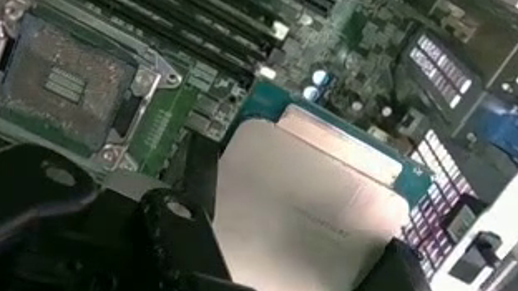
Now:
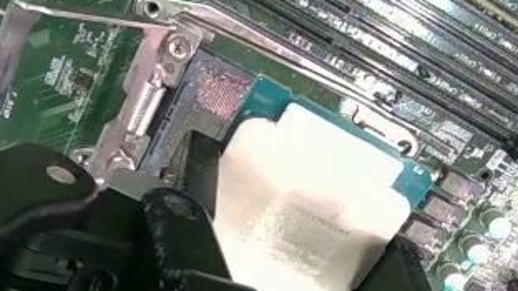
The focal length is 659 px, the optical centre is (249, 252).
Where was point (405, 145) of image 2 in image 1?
[175, 78]
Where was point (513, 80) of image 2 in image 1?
[237, 33]
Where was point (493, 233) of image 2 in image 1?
hidden
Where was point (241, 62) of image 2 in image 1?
[56, 21]
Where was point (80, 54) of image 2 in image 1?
out of view
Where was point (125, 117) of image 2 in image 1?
out of view
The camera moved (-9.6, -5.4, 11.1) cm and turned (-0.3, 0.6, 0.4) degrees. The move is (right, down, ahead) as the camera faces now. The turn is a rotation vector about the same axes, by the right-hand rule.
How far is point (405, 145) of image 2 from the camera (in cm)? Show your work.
Same point in image 1: (175, 78)
Lens distortion: small
With the camera's turn undone = (175, 78) rotated by (0.3, -0.6, -0.4) degrees = (167, 75)
Parallax in x = 167 − 405 = -238 px
Pixels from centre = 167 − 249 = -82 px
Depth = (focal length × move right − pixels from centre × move ahead) ÷ parallax = (659 × (-9.6) − (-82) × 11.1) ÷ (-238) = (-6326.4 − (-910.2)) ÷ (-238) = -5416.2 ÷ (-238) = 22.8 cm
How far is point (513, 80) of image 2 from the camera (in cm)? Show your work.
Same point in image 1: (237, 33)
Lens distortion: small
With the camera's turn undone = (237, 33) rotated by (0.3, -0.6, -0.4) degrees = (229, 29)
Parallax in x = 229 − 513 = -284 px
Pixels from centre = 229 − 249 = -20 px
Depth = (focal length × move right − pixels from centre × move ahead) ÷ parallax = (659 × (-9.6) − (-20) × 11.1) ÷ (-284) = (-6326.4 − (-222)) ÷ (-284) = -6104.4 ÷ (-284) = 21.5 cm
